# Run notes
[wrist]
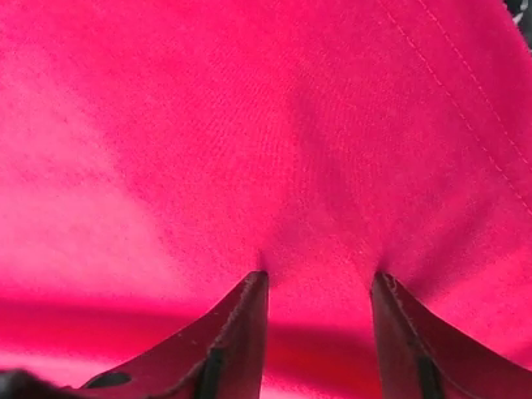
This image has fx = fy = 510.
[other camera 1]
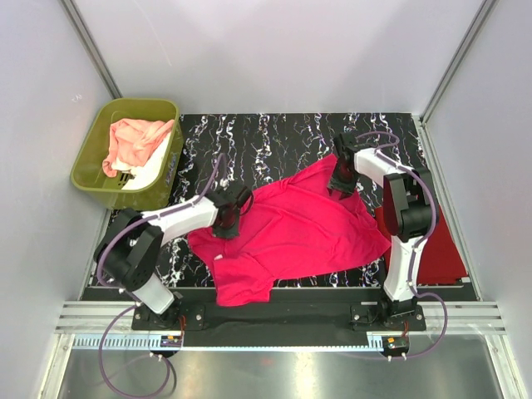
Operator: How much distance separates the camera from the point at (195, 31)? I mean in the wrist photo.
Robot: 0.114m.
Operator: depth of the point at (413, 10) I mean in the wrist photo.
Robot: 0.105m.
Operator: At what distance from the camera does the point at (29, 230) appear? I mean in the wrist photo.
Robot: 0.152m.
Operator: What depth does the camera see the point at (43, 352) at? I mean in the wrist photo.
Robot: 0.167m.
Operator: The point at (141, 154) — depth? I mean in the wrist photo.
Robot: 0.133m.
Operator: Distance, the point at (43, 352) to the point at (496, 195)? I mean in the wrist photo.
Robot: 0.144m.
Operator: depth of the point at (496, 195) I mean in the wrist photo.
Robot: 0.123m.
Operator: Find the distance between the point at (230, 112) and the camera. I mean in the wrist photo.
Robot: 0.123m.
